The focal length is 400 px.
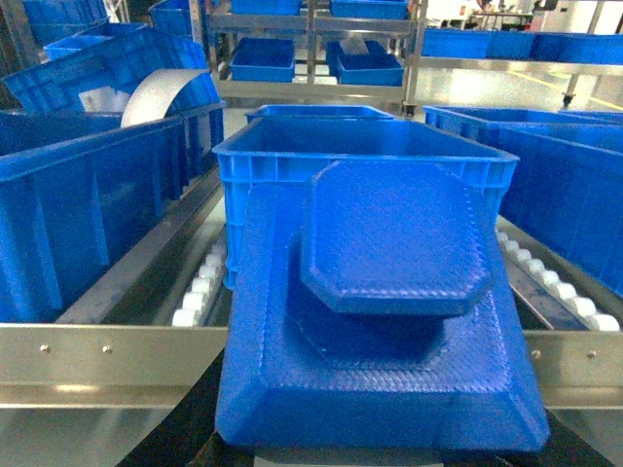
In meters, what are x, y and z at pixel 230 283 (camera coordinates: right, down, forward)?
(-0.106, 0.048, 0.463)

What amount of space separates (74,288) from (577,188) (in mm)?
654

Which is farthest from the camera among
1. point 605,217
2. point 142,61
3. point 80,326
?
point 142,61

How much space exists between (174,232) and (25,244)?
0.765 feet

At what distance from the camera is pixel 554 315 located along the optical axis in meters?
0.42

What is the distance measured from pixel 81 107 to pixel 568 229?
0.90m

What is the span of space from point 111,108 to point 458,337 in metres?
0.89

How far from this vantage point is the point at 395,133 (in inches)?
31.35

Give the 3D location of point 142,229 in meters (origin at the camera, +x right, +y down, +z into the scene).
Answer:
(-0.276, -0.022, 0.608)

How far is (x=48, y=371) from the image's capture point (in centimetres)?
37.2

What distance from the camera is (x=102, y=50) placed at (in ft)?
2.44

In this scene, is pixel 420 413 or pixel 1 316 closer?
pixel 420 413

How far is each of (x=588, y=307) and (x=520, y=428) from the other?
507 mm

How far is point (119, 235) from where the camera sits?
0.53m

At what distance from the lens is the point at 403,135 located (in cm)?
79.6

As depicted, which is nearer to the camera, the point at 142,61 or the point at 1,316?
the point at 1,316

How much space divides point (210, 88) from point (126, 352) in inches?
34.24

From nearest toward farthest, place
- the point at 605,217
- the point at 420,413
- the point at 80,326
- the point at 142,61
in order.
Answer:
1. the point at 420,413
2. the point at 80,326
3. the point at 605,217
4. the point at 142,61

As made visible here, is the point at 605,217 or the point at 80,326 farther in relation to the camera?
the point at 605,217

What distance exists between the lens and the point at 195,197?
29.70 inches

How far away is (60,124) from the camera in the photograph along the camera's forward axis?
0.73 meters

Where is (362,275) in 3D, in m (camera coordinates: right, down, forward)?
(0.006, 0.005, 0.056)

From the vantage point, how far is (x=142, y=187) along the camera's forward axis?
601 millimetres
